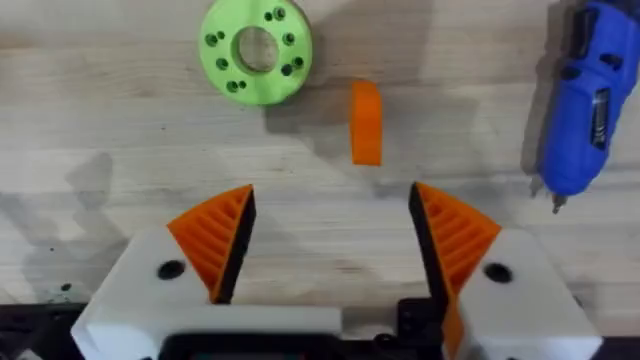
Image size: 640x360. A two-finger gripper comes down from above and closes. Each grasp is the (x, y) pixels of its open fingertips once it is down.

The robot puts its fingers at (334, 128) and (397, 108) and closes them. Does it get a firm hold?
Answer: Yes

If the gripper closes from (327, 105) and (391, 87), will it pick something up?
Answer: No

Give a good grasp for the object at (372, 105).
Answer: [[339, 122], [393, 125]]

